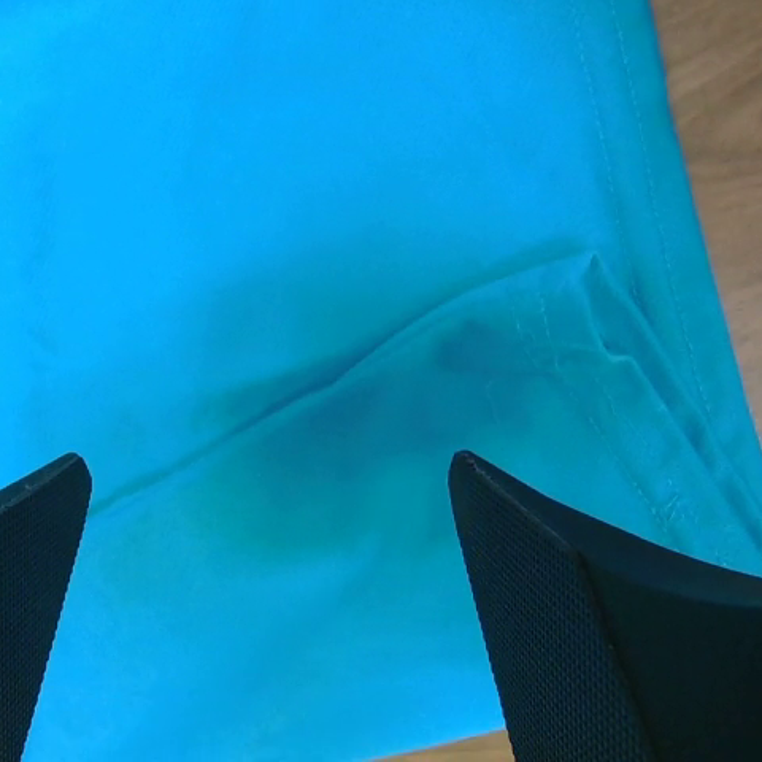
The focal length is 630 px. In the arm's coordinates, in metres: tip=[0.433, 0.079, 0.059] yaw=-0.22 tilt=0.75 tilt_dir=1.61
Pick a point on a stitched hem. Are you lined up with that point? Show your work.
Stitched hem: pixel (667, 316)
Spot straight below the gripper: (304, 426)
Gap right in the picture: about 0.100 m
Gap up in the picture: about 0.034 m
Picture right, in the arm's axes = (cos(yaw), sin(yaw)) = (cos(-0.22), sin(-0.22)) = (0.976, -0.218)
Picture up, in the arm's axes = (-sin(yaw), cos(yaw)) = (0.218, 0.976)
Move = gap right * picture right + gap up * picture up = 0.100 * (0.976, -0.218) + 0.034 * (0.218, 0.976) = (0.105, 0.011) m
Goal = tip + move = (0.433, 0.079) + (0.105, 0.011) = (0.538, 0.090) m
Length of the move = sqrt(0.105^2 + 0.011^2) = 0.106 m
Lined up (within 0.02 m)? 0.106 >= 0.02, so no
